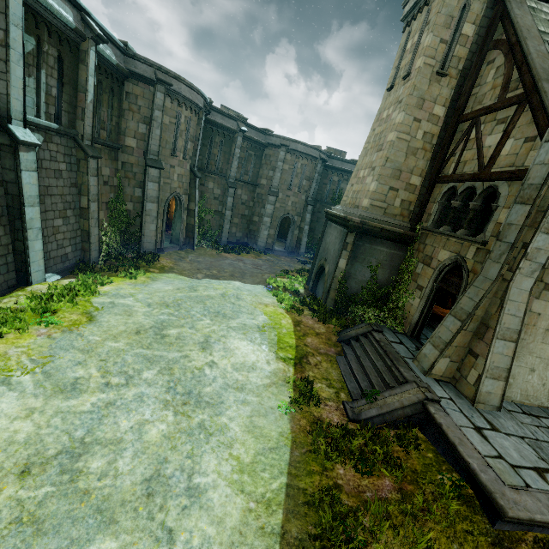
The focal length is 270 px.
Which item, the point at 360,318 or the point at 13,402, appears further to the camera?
the point at 360,318

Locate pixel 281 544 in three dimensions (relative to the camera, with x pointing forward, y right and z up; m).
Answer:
(4.59, 0.12, -4.51)

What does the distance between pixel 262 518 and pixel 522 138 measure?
11.9 m

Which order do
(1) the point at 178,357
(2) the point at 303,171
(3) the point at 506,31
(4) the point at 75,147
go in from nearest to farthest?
(1) the point at 178,357
(3) the point at 506,31
(4) the point at 75,147
(2) the point at 303,171

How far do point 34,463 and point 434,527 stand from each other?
7.39 meters

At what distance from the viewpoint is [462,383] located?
323 inches

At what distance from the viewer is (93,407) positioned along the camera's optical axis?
5973mm

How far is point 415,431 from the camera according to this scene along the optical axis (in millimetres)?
7156

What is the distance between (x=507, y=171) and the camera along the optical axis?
842 centimetres

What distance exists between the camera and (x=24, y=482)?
4.47 m

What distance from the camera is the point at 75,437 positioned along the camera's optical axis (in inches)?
211

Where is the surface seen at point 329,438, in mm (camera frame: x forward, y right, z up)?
(6871, 1385, -4112)

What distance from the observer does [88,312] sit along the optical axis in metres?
8.85

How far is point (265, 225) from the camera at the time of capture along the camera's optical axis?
26.0m

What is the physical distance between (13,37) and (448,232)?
15.1 metres

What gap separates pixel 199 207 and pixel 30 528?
2064 cm

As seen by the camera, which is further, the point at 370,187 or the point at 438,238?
the point at 370,187

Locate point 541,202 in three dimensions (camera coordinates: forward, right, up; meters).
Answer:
(7.16, 6.97, 1.87)

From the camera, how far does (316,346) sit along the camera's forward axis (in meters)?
10.6

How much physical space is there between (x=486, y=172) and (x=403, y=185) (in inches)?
133

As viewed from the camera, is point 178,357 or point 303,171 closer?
point 178,357

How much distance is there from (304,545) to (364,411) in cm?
386

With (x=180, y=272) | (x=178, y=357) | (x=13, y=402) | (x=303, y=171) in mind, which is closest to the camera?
(x=13, y=402)
